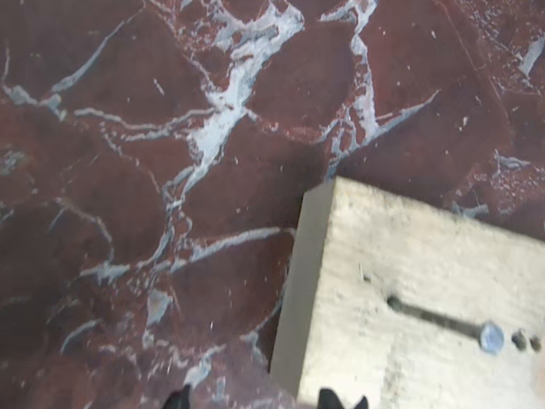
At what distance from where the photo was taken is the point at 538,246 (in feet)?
0.633

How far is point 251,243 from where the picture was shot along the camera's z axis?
0.197 meters

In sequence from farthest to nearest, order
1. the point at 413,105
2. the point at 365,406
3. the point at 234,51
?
the point at 413,105 > the point at 234,51 > the point at 365,406

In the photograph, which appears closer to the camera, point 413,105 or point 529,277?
point 529,277

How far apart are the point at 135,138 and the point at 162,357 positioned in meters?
0.091

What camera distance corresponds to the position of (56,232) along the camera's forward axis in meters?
0.175

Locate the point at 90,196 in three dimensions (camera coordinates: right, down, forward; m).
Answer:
(-0.080, -0.004, 0.180)

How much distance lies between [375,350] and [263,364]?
52mm

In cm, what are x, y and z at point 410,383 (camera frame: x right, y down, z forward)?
(5.1, 6.2, 16.7)

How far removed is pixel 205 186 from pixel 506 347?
5.54 inches

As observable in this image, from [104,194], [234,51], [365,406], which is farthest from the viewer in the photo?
[234,51]

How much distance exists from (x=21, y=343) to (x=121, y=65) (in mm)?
119

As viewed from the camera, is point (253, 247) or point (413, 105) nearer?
point (253, 247)

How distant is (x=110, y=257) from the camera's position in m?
0.179

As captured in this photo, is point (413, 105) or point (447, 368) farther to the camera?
point (413, 105)

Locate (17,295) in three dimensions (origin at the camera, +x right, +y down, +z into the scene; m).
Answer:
(-0.104, 0.034, 0.168)

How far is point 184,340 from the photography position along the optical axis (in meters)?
0.183

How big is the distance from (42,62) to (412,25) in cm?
19.8

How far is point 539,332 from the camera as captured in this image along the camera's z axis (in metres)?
0.186

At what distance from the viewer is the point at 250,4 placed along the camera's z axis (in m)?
0.215

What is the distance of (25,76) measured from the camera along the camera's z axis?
18.0 cm

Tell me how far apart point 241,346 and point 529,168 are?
18.7cm

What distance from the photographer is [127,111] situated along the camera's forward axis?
0.623 feet
